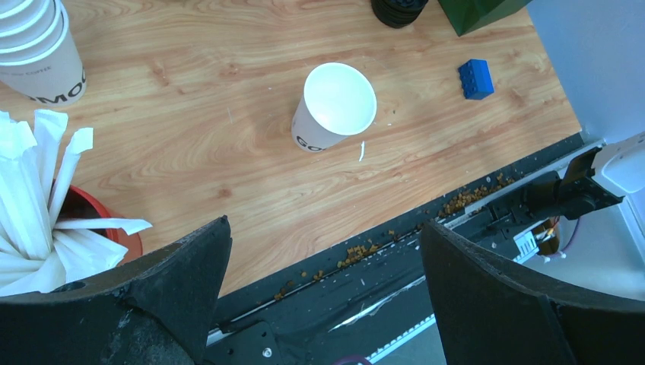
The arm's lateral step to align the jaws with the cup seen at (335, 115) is 0.008 meters right.
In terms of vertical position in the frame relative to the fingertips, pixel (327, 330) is further down.
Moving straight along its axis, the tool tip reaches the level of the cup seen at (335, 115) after 0.209 meters.
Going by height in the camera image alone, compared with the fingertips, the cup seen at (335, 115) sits higher.
